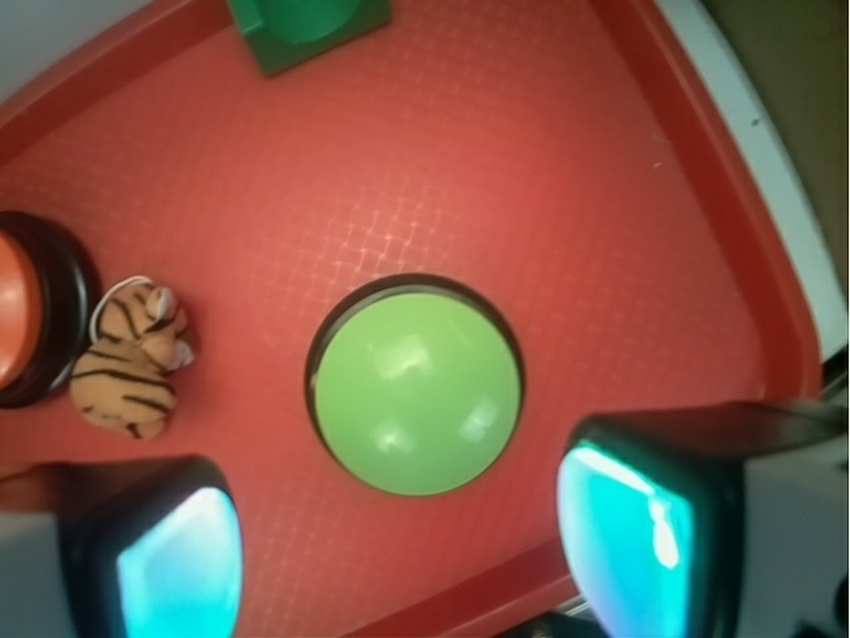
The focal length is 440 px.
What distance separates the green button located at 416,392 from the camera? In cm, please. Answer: 14.7 centimetres
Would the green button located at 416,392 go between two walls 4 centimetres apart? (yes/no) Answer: no
